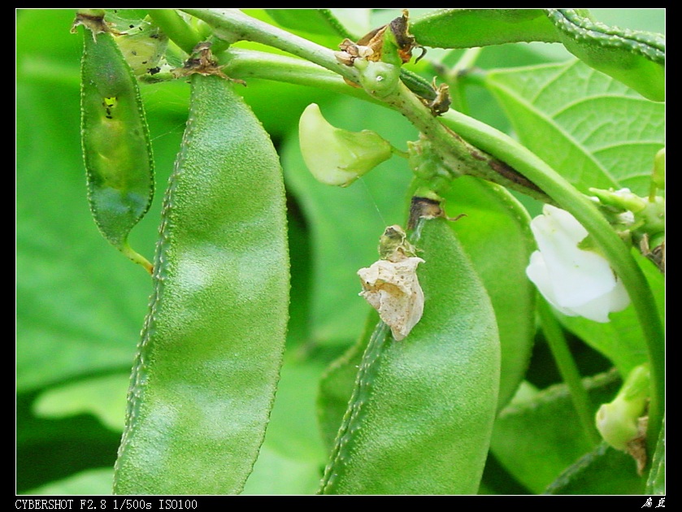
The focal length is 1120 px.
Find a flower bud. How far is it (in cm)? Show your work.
Position in the image: (572, 269)
Edges: (536, 217), (608, 320)
Apparent size = sqrt((608 - 536)**2 + (320 - 217)**2) = 126 px
Actual size ~ 1.8 cm
Depth = focal length * actual size / apparent size = 1120 * 1.8 / 126 = 16.0 cm
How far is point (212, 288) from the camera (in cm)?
14.5
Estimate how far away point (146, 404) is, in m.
0.14
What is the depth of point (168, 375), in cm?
14.4
